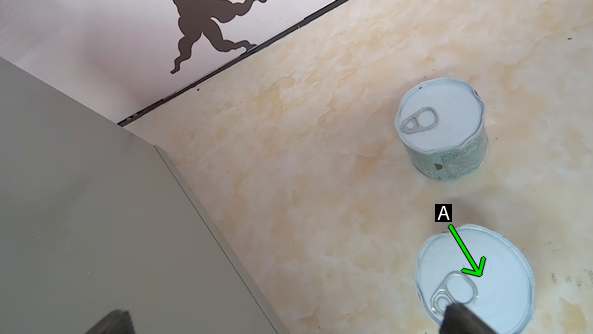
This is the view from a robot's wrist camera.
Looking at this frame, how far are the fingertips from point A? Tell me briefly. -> Approximately 19.1 centimeters.
